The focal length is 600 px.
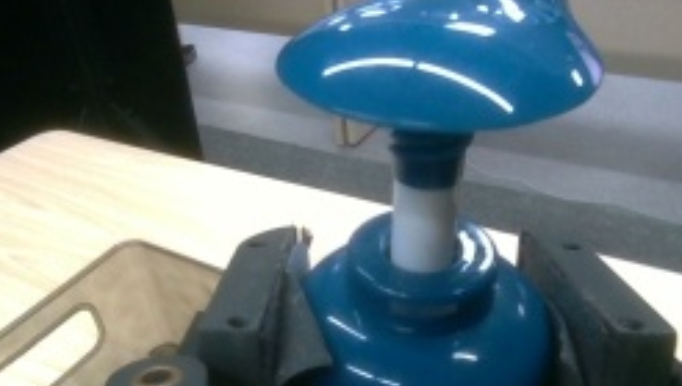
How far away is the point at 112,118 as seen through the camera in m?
1.560

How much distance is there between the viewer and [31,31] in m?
1.353

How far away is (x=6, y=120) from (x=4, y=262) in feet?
3.350

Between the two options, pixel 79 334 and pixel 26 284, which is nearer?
pixel 79 334

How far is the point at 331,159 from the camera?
1.922 metres

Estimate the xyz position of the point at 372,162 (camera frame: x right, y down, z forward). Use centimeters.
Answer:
(10.0, -9.3, 188.7)

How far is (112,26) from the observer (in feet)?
4.665

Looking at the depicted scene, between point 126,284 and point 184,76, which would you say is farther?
point 184,76

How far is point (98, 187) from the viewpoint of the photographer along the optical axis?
1.731 feet

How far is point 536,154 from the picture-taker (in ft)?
6.068

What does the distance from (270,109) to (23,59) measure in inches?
40.34

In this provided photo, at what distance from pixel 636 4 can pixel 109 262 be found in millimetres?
1382

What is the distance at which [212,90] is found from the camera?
8.108 ft

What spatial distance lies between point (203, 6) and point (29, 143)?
1.499 m

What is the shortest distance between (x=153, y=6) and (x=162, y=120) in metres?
0.290

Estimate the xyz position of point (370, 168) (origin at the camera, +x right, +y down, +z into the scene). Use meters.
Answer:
(0.090, -0.074, 1.859)

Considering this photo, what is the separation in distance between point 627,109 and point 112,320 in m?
2.074

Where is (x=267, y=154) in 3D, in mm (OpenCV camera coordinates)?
(-239, -125, 1994)

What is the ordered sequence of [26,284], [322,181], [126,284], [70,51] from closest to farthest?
[126,284] → [26,284] → [70,51] → [322,181]

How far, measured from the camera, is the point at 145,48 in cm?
144.0

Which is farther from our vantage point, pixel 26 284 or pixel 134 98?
pixel 134 98

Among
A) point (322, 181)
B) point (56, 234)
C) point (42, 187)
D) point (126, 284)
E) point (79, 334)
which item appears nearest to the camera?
point (126, 284)

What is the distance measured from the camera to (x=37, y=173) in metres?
0.559
